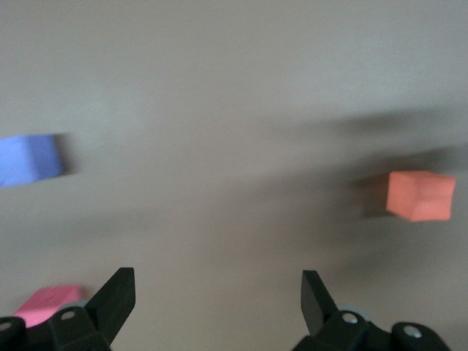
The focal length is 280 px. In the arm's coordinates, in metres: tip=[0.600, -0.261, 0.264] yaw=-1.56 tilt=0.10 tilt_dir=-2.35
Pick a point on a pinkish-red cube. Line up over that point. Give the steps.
Pinkish-red cube: pixel (48, 302)
Going straight down, the gripper lands at: (216, 191)
Offset right in the picture ≈ -0.254 m
Offset up in the picture ≈ -0.154 m
Picture right, in the arm's axes = (cos(yaw), sin(yaw)) = (cos(-1.56), sin(-1.56)) = (0.011, -1.000)
Picture up, in the arm's axes = (-sin(yaw), cos(yaw)) = (1.000, 0.011)
Move = offset right × picture right + offset up × picture up = -0.254 × (0.011, -1.000) + (-0.154) × (1.000, 0.011) = (-0.157, 0.252) m
New position = tip + move = (0.600, -0.261) + (-0.157, 0.252) = (0.443, -0.009) m
Distance to move = √((-0.157)² + 0.252²) = 0.297 m
Lined up to begin with (within 0.02 m)? 0.297 ≥ 0.02, so no
